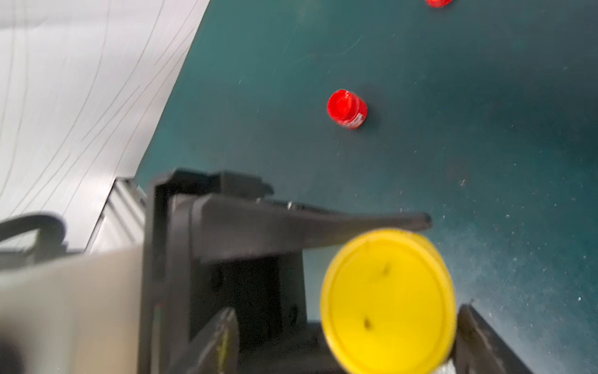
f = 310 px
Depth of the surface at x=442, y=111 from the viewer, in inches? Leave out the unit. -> 11.1
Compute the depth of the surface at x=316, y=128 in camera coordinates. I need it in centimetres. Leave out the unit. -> 37.5
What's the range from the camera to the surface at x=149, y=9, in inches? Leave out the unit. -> 20.4
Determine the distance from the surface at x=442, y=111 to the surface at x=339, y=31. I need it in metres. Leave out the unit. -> 0.167
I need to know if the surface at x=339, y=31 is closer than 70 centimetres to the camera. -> Yes.
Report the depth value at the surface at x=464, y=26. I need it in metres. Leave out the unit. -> 0.277
